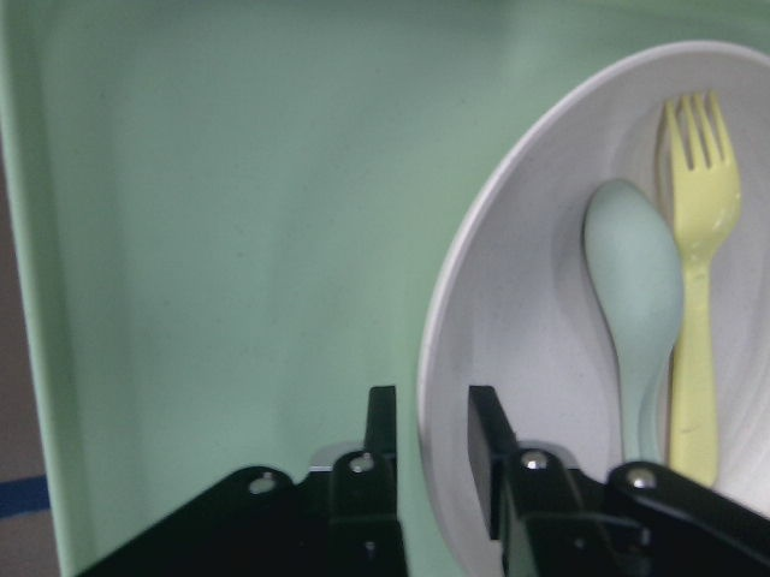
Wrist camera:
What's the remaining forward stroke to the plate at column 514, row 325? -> 1.7 centimeters or so.
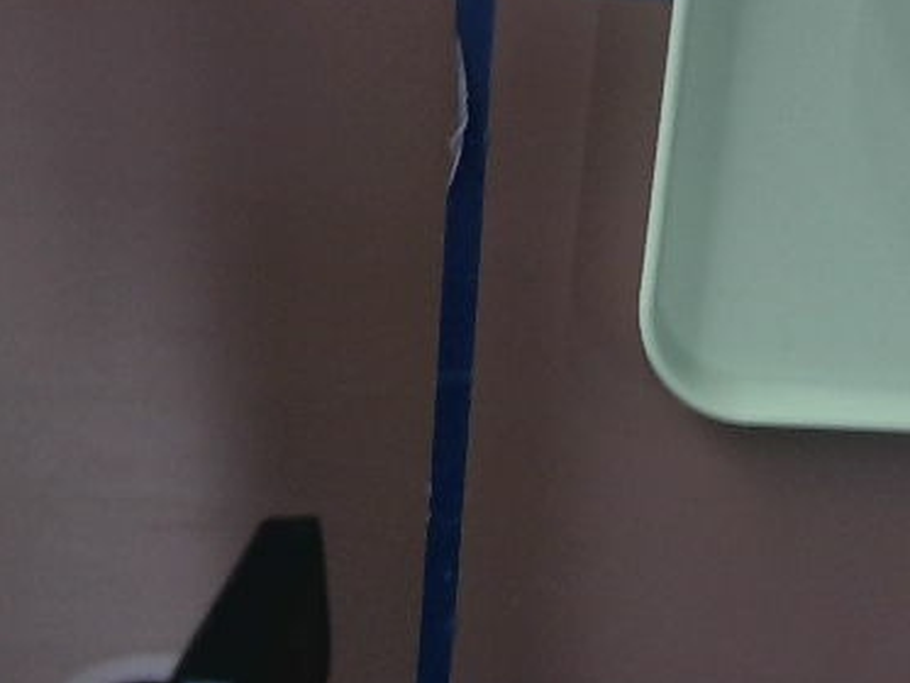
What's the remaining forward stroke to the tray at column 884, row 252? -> 16.9 centimeters or so.
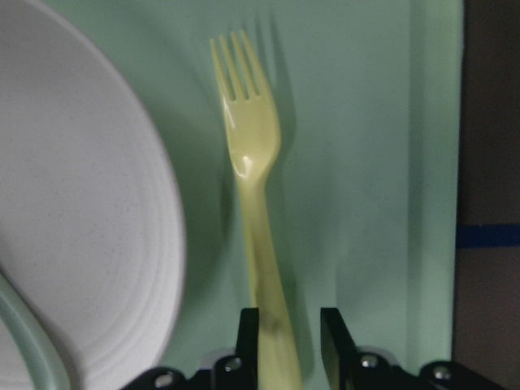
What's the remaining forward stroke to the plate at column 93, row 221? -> 1.9 centimeters or so.
